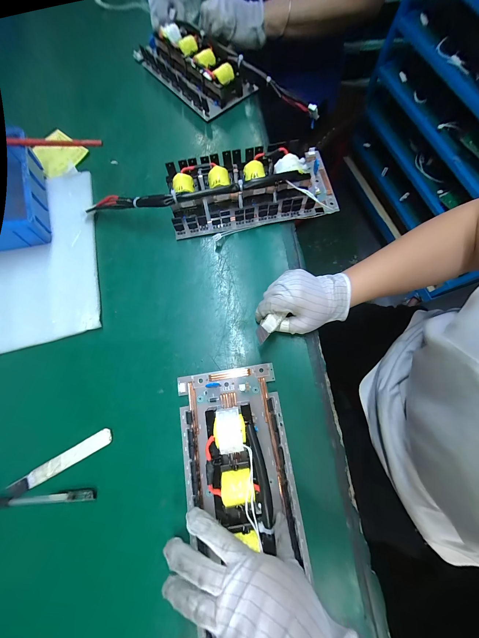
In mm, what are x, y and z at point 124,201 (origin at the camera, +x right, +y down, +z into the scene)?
(-186, -191, 377)

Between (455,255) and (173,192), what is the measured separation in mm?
400

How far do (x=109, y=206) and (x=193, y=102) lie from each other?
1.013 ft

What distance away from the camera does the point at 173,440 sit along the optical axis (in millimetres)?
318

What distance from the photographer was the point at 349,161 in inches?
43.56

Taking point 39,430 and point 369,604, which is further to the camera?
point 39,430

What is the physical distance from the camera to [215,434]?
275mm

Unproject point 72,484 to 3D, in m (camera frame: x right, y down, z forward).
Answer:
(-0.221, 0.219, 0.307)

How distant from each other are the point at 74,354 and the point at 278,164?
0.45 meters

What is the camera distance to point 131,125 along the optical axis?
506 mm

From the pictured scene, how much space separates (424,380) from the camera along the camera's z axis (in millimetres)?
272

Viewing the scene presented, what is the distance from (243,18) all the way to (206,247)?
1.624ft

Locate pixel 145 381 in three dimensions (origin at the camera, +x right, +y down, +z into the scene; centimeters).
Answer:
(-13.9, 9.2, 34.2)

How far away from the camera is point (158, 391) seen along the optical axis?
33.8 cm

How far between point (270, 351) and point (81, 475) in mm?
305

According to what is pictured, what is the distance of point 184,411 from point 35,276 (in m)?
0.33

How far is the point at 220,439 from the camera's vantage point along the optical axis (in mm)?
275

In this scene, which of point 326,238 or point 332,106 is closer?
point 332,106

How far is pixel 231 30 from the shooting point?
1.591 feet

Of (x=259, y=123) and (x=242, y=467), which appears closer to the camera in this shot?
(x=242, y=467)

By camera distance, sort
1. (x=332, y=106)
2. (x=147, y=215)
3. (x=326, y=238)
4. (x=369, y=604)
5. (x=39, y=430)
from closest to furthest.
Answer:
1. (x=369, y=604)
2. (x=39, y=430)
3. (x=147, y=215)
4. (x=332, y=106)
5. (x=326, y=238)

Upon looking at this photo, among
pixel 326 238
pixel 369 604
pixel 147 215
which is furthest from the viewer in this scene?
pixel 326 238

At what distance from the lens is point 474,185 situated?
79.4cm
